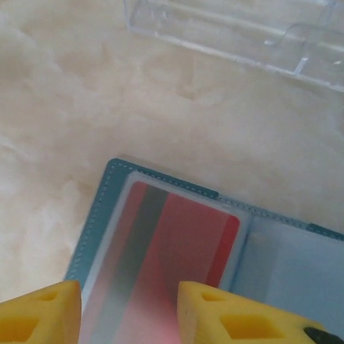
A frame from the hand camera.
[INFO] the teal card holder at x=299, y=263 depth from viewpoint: 0.134 m
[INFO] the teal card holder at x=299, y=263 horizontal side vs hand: right
